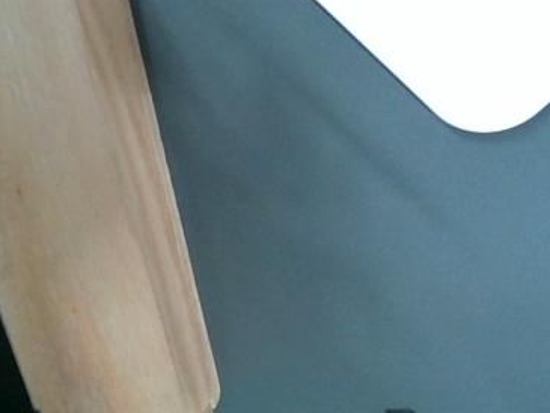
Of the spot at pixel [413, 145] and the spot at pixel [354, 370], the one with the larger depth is the spot at pixel [354, 370].
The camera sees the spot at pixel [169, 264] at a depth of 0.389 metres.
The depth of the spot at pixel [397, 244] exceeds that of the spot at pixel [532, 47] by 0.062 metres.
